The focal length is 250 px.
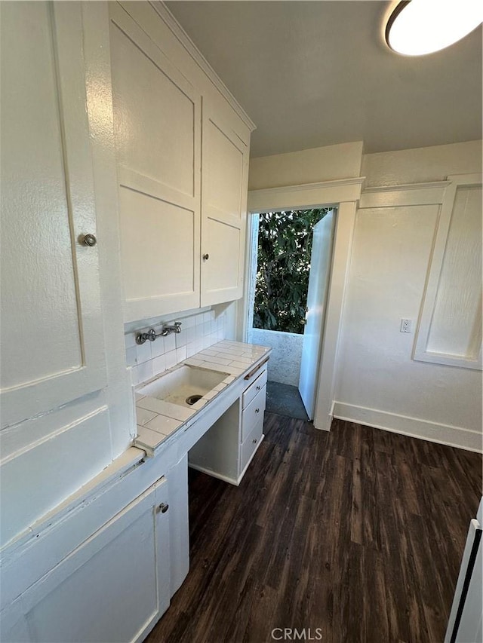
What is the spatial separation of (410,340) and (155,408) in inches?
86.1

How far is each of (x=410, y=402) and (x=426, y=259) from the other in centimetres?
127

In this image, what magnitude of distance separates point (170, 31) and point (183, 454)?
5.65ft

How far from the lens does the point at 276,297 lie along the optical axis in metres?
3.52

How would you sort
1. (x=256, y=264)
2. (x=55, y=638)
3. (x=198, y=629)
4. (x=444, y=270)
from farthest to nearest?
(x=256, y=264) → (x=444, y=270) → (x=198, y=629) → (x=55, y=638)

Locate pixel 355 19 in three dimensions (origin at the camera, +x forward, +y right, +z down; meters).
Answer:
(0.97, 0.44, -1.17)

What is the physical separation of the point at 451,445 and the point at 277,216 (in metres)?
2.94

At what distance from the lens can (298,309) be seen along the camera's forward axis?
3482mm

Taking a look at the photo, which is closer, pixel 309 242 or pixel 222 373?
pixel 222 373

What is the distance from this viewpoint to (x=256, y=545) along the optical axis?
1.37m

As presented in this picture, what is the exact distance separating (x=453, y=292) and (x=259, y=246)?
2.12 meters

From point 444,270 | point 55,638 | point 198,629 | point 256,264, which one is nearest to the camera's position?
point 55,638

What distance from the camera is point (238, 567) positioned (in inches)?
49.9

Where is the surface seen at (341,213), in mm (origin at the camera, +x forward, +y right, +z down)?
(1947, 776, -838)

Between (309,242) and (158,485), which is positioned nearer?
(158,485)

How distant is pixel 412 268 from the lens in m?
2.11

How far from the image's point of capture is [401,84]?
1.29 metres

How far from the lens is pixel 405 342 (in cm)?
223

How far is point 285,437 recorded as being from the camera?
227 centimetres

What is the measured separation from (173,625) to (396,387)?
2.24m

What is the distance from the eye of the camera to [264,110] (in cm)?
153

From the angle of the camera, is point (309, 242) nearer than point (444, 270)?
No

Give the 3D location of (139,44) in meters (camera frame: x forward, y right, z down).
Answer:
(0.88, -0.36, -0.97)
